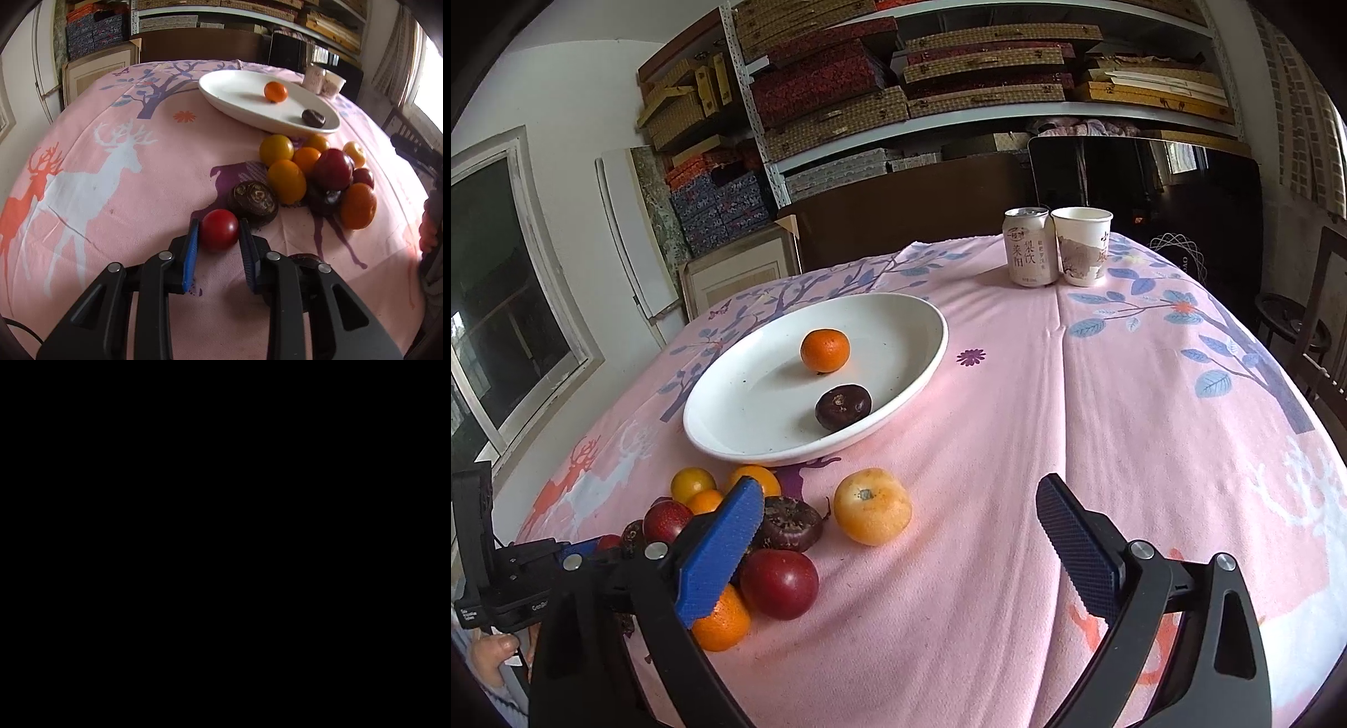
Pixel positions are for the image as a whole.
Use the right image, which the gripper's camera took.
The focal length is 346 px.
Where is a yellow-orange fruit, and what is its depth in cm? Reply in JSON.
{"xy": [871, 508], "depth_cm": 16.6}
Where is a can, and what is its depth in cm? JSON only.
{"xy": [1032, 247], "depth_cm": 35.0}
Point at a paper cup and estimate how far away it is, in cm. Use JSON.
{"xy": [1081, 245], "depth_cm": 31.8}
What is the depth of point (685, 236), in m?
1.346
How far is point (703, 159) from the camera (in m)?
1.139
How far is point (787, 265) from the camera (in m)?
1.191
